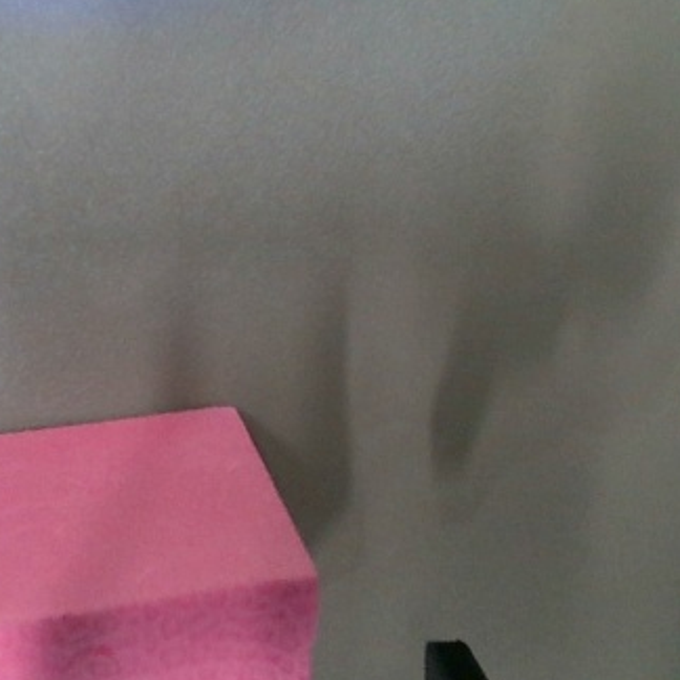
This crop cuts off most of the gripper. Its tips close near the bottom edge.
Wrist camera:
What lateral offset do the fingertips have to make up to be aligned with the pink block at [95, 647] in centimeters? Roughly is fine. left 1
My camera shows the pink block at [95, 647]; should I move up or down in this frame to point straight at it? up
